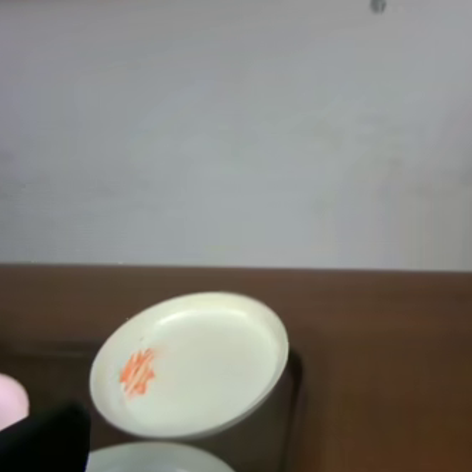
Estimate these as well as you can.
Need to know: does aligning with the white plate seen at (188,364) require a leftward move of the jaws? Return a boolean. true
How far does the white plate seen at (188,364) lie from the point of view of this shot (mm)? 467 millimetres
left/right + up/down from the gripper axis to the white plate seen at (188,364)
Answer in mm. left: 121 millimetres; down: 223 millimetres
